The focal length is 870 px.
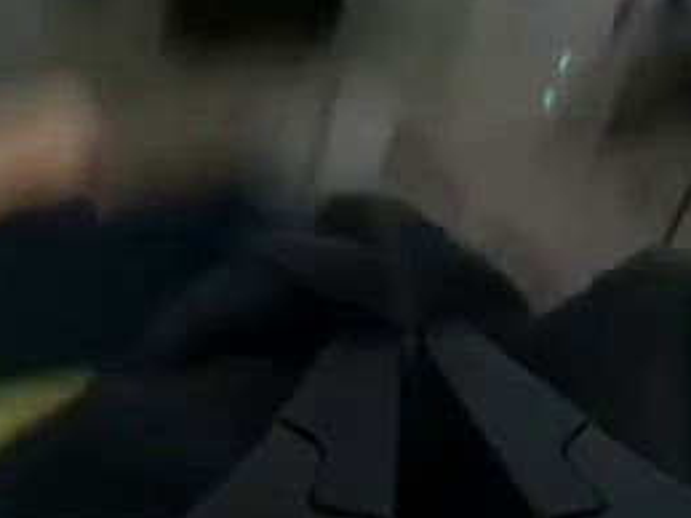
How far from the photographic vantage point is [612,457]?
6.9 cm

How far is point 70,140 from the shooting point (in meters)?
0.665

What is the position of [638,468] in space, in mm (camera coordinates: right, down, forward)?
(22, 16, 68)

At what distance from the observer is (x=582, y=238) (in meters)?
1.655

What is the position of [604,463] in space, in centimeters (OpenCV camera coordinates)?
(2.0, 1.6, 6.8)

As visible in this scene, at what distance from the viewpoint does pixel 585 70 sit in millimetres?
2033

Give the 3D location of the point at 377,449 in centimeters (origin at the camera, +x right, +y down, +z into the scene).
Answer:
(0.2, 1.5, 7.0)

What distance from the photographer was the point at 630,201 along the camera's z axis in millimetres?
1744

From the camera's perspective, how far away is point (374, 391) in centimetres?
8.1

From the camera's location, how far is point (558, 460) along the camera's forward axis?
0.225ft

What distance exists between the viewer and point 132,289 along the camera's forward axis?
374 mm

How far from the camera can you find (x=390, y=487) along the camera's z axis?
65 millimetres
